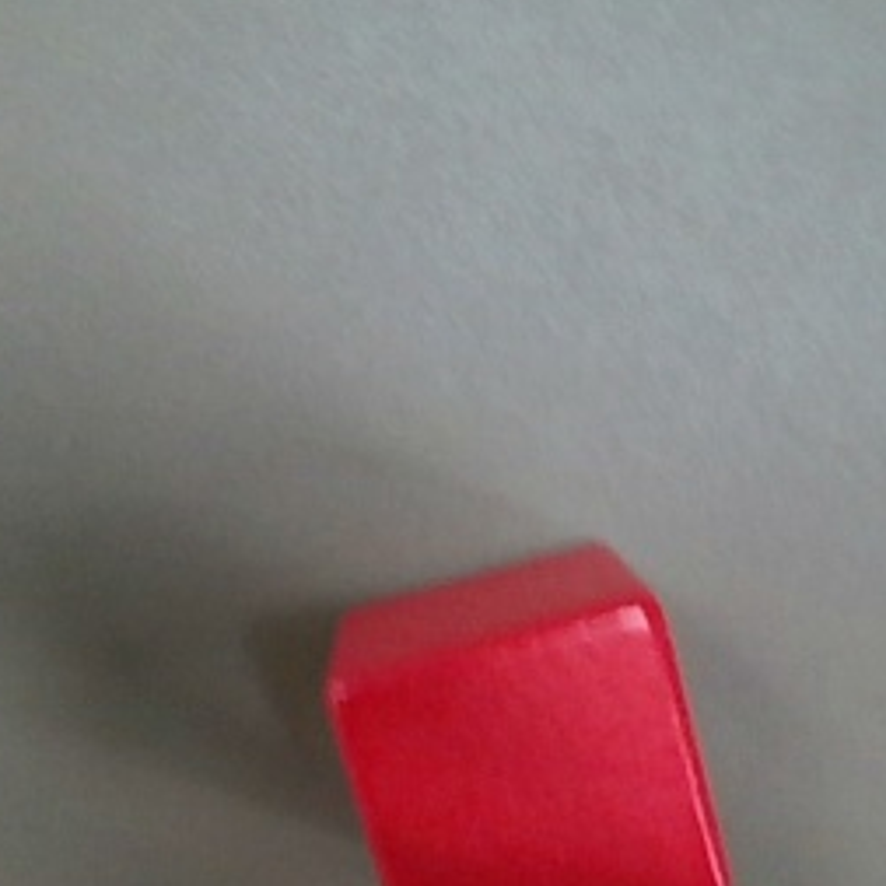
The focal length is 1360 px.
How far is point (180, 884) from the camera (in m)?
0.243
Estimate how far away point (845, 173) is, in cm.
22.7
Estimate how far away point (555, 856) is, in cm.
19.5
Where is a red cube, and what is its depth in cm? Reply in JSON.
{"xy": [527, 768], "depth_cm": 19.2}
